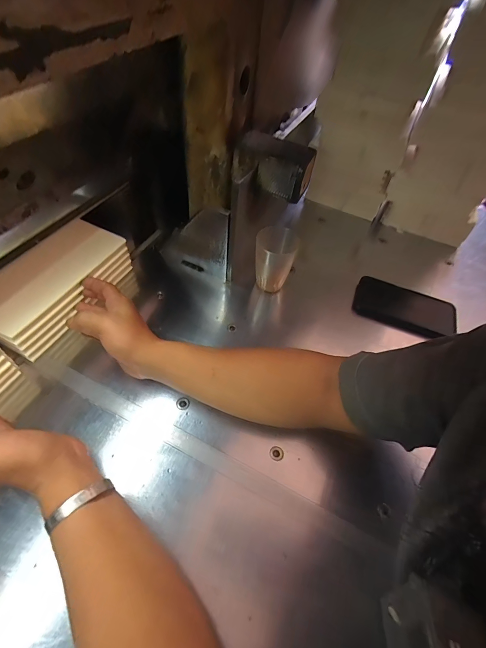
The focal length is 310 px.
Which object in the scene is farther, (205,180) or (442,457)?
(205,180)

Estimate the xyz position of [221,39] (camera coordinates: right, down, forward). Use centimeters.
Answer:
(-2.3, -30.3, 33.6)

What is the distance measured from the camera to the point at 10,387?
0.42 m

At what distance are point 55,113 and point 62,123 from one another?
20 mm

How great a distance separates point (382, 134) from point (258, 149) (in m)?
0.24

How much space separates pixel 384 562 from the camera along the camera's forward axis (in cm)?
32.7

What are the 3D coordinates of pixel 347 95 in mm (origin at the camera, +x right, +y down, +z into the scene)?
(169, -371, 511)

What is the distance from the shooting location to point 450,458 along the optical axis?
0.765 feet

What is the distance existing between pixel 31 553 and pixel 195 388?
8.87 inches

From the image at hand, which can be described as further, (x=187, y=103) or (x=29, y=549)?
(x=187, y=103)

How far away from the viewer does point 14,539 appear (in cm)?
31.8

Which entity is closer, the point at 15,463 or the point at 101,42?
the point at 101,42

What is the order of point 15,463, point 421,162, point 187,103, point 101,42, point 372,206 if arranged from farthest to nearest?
point 372,206 → point 421,162 → point 187,103 → point 15,463 → point 101,42

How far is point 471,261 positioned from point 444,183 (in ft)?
0.51

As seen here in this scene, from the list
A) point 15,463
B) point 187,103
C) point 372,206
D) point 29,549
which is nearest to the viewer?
point 15,463

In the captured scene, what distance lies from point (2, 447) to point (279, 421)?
0.27 meters

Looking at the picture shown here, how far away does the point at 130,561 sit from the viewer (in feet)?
0.89

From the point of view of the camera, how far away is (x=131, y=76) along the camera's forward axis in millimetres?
335

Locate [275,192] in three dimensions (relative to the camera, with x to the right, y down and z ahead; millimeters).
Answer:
(47, -188, 450)

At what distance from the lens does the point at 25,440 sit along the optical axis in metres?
0.29

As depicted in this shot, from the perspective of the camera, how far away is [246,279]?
0.55m

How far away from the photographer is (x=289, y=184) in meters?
0.43

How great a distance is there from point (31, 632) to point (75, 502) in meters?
0.12
